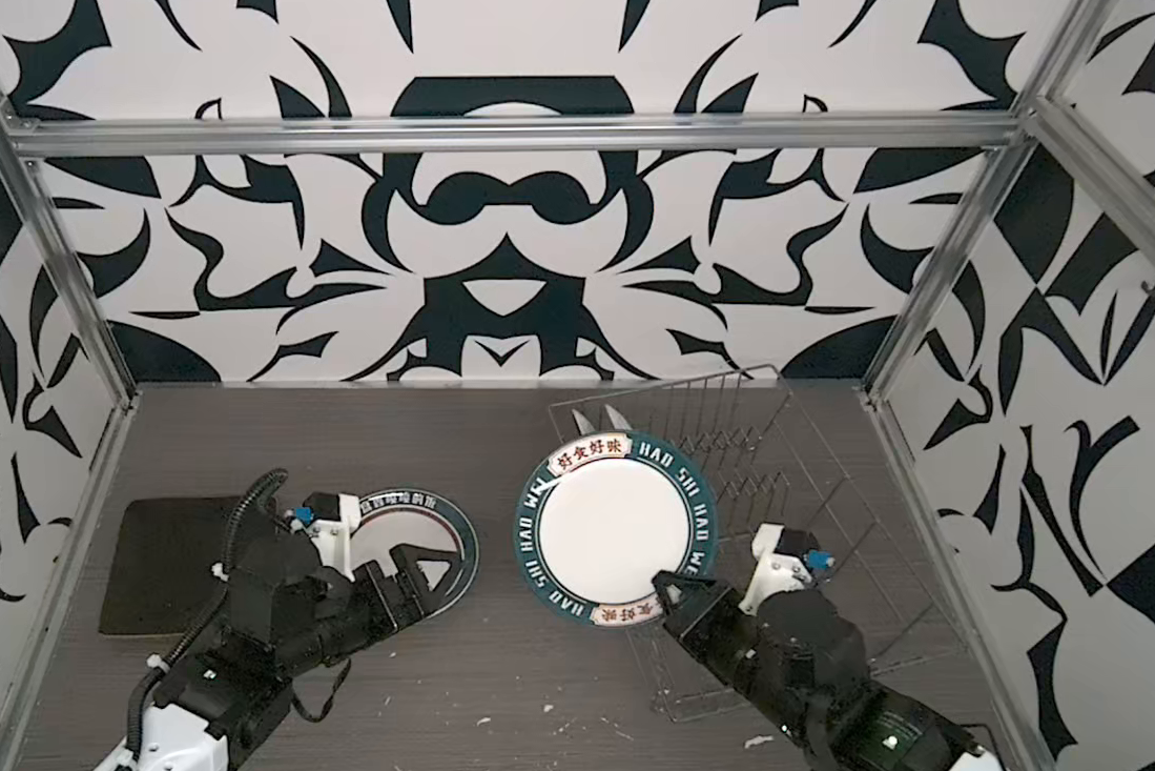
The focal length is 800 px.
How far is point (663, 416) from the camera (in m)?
1.117
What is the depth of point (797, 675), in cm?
57.2
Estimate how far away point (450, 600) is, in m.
0.978
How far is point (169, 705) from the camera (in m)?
0.565
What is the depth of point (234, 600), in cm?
60.2
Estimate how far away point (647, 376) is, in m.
1.291
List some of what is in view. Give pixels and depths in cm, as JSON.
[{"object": "dark square plate", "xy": [142, 529], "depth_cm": 104.9}]
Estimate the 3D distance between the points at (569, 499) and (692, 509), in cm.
12.5
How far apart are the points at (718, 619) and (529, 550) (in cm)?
20.9
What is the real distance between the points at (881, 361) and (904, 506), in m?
0.254
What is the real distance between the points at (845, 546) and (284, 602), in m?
0.722
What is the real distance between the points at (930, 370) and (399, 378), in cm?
78.9
